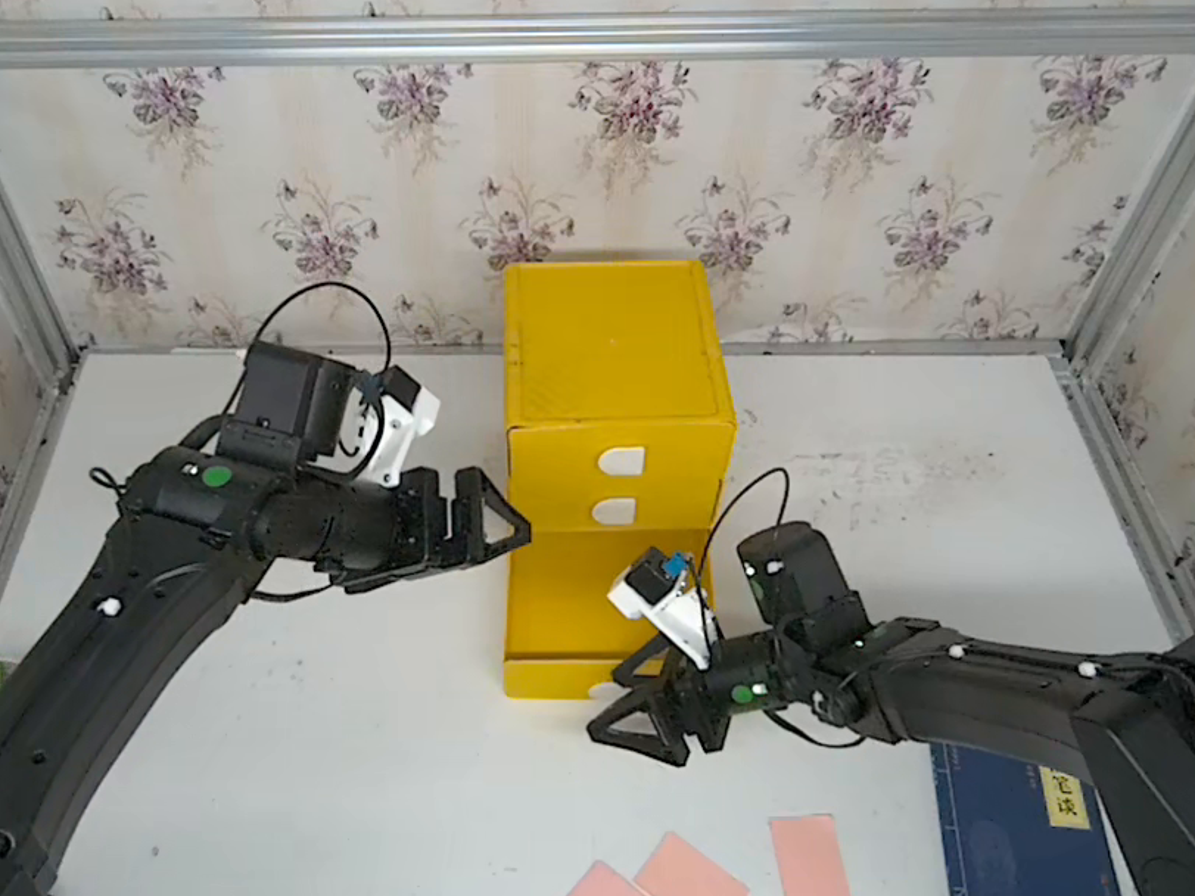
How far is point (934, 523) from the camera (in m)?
1.095
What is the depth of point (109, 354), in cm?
123.8
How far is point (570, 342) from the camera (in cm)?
92.9
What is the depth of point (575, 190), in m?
1.114
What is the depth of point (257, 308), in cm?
122.4
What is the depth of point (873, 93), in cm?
104.8
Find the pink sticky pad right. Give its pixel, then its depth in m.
(811, 868), 0.868 m
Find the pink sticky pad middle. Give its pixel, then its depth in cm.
(702, 893), 86.3 cm
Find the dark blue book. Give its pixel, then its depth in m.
(1008, 859), 0.860 m
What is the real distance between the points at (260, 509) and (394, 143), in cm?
61.2
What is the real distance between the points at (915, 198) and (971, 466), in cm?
28.9
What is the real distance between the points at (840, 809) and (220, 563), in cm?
59.6
